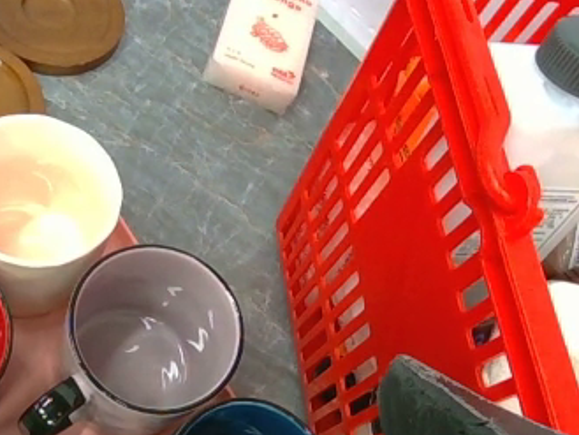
d(point (x=215, y=117), point (x=143, y=111)) (mm) = 56
point (x=143, y=111) z-depth (mm) = 499
point (x=183, y=48) depth value (mm) = 544
d(point (x=4, y=122), point (x=183, y=48)) (mm) = 225
Euclidean distance point (x=285, y=263) to point (x=220, y=280) (mm) = 117
point (x=220, y=280) or point (x=498, y=78) in front = point (x=498, y=78)
